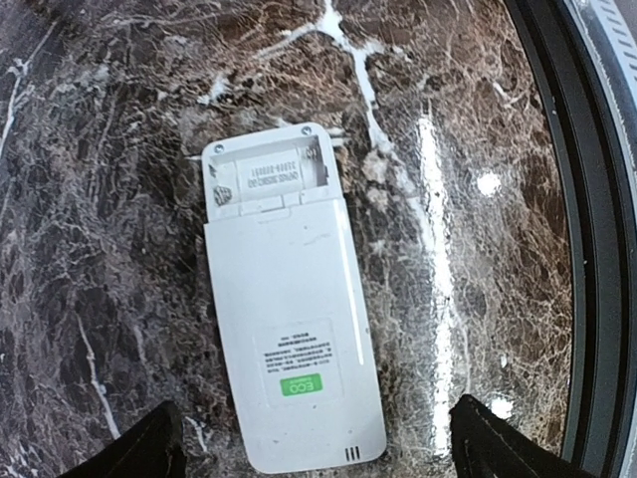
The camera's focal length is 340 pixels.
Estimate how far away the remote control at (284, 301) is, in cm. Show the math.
True size: about 5.4 cm
Endpoints: (217, 314), (362, 287)
Size in pixels = sqrt((362 - 217)^2 + (314 - 287)^2) = 147 px
Depth = focal length * true size / size in pixels = 340 * 5.4 / 147 = 12.5 cm
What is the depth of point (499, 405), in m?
0.126
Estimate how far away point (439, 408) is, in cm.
12.8
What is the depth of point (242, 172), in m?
0.132
